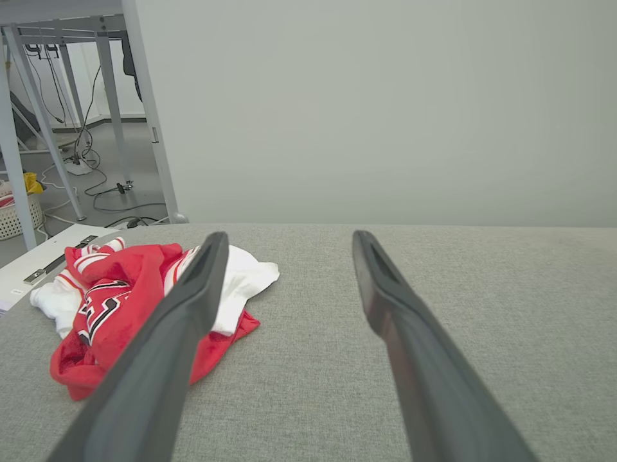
(1) From the camera, how far is the basket at pixel (3, 213) in mm? Tell me briefly. Not visible? Then just say missing.
Solution: About 1027 mm from the camera.
(2) I'd like the distance from the camera to the surface at (392, 210). [mm] Tell me briefly.
Solution: Around 708 mm.
